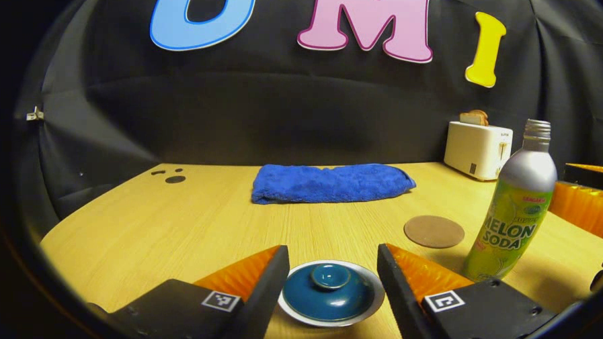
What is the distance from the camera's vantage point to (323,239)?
0.913 feet

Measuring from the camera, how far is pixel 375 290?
12.2 centimetres

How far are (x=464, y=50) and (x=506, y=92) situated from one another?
11.28 inches

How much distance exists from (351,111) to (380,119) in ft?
0.28

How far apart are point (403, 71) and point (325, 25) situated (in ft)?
0.79

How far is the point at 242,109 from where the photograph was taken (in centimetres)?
48.3

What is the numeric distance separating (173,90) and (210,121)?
14.0 cm

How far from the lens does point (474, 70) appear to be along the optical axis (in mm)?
423

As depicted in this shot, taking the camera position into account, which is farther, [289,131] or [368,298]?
[289,131]

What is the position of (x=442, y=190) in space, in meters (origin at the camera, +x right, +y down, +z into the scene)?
(0.315, 0.064, 0.404)

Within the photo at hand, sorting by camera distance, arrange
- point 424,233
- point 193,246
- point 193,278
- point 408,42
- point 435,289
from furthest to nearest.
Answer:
point 408,42 → point 424,233 → point 193,246 → point 193,278 → point 435,289

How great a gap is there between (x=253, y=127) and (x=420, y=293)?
0.50 metres

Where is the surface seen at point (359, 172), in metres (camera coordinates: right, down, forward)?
(0.135, 0.008, 0.485)

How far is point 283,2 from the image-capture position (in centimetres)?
34.6

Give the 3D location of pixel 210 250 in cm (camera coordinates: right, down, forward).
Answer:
(-12.0, 12.0, 23.9)

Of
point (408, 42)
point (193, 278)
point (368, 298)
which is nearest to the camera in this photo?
point (368, 298)

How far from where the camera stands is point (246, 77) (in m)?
0.44

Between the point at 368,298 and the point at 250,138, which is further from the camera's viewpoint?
the point at 250,138

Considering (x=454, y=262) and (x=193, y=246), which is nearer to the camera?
(x=454, y=262)

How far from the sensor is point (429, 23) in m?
0.36

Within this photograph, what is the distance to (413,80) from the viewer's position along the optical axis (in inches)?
18.02

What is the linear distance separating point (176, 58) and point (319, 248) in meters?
0.55

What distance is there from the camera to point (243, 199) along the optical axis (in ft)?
1.32
